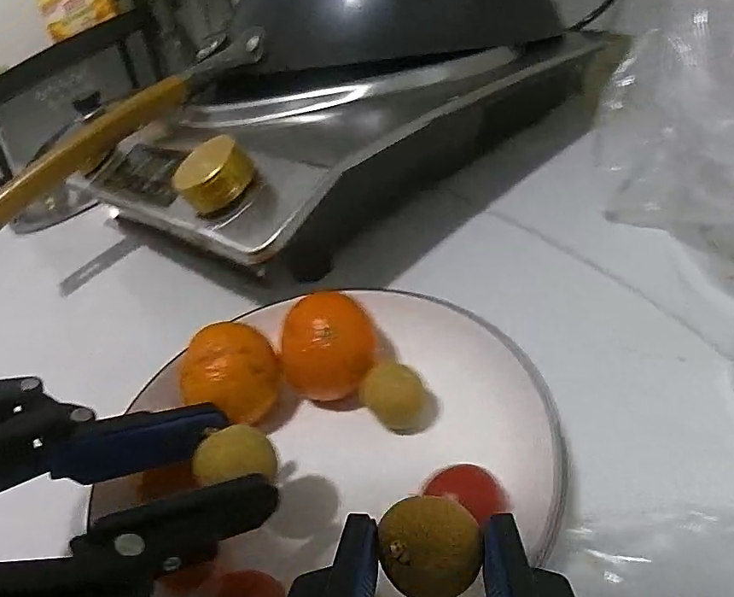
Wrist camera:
distance from camera to point (156,291), in cm? Roughly is fine.

Around 34 cm.

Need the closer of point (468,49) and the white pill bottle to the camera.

I don't see the white pill bottle anywhere in the frame.

Can the camera see the darker brown round fruit right now? Reply YES or NO.

YES

what's the real distance point (576,563) to point (184,381)
(in cm) Roughly is fine.

roughly 16 cm

